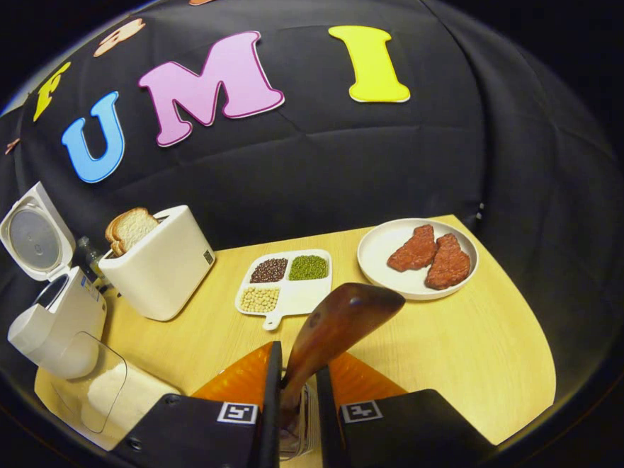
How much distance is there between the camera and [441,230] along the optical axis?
0.352m

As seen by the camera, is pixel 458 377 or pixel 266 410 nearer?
pixel 266 410

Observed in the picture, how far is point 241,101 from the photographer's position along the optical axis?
42.6 centimetres

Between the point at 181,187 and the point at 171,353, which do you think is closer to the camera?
the point at 171,353

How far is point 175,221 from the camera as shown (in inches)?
14.66

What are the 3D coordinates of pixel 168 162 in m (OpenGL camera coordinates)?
(-0.378, 0.226, -0.496)

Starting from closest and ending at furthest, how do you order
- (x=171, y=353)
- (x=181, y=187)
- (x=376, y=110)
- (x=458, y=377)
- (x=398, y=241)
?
1. (x=458, y=377)
2. (x=171, y=353)
3. (x=398, y=241)
4. (x=376, y=110)
5. (x=181, y=187)

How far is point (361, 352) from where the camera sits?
0.742 ft

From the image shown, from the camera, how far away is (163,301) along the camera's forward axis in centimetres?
31.9

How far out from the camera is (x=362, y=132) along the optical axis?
47.0cm

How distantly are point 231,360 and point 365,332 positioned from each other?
0.261 metres

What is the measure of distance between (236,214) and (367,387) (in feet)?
1.862

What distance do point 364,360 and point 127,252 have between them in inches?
15.65

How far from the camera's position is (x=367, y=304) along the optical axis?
7.0 cm

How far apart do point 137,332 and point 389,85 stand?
818mm

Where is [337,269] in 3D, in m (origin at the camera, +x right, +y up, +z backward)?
(0.043, -0.066, -0.371)

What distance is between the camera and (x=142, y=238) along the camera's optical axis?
321 millimetres

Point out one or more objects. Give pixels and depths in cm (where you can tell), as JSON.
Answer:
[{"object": "wooden spoon", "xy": [337, 325], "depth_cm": 7.4}, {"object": "clear chopstick holder", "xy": [300, 430]}]
